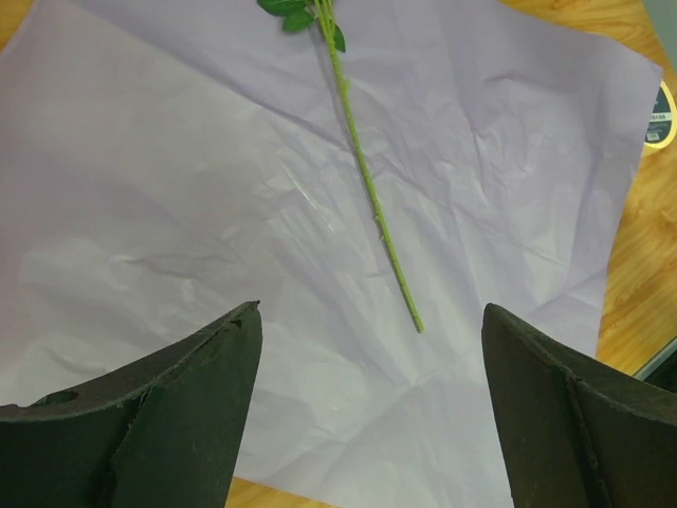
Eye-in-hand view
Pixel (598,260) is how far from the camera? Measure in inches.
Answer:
18.3 inches
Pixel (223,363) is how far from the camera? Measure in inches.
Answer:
4.4 inches
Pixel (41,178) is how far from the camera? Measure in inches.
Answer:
12.8 inches
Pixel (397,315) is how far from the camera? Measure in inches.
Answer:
15.4 inches
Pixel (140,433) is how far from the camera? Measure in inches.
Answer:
2.9 inches
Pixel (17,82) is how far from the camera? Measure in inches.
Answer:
13.1 inches
